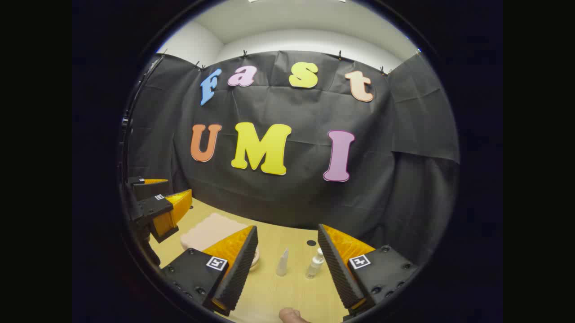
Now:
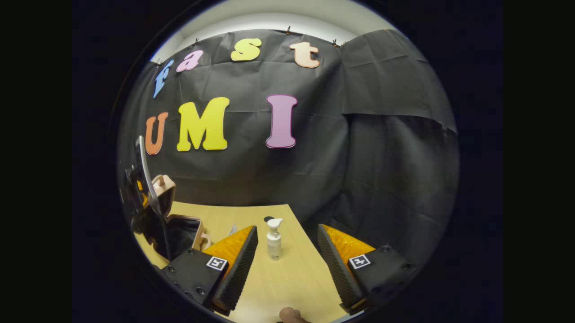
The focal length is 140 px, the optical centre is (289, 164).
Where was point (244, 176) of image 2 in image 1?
[296, 202]
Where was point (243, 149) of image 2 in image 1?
[301, 178]
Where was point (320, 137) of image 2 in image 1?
[370, 173]
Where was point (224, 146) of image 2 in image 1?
[283, 172]
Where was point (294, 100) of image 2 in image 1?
[352, 137]
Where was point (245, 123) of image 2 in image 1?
[305, 154]
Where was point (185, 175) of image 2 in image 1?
[236, 190]
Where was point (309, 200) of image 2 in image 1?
[350, 230]
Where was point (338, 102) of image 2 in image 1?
[388, 139]
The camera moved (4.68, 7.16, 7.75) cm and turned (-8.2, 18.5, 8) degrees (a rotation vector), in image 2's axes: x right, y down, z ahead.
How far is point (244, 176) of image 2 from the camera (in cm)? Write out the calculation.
Match in image 1: (296, 202)
Lens distortion: too large to triangulate
Depth by eye ≈ 72.7 cm
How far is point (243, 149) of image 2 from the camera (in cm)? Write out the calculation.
Match in image 1: (301, 178)
Lens distortion: small
Without the rotation = (301, 178) rotated by (8.2, -18.5, -8) degrees = (256, 159)
Parallax in x = 256 - 243 = 13 px
Pixels from centre = 256 - 289 = -33 px
Depth = (focal length · move right - pixels from centre · move ahead) / parallax = (140 · 4.68 - (-33) · 7.75) / 13 = (655.2 - (-255.75)) / 13 = 910.95 / 13 = 70.1 cm
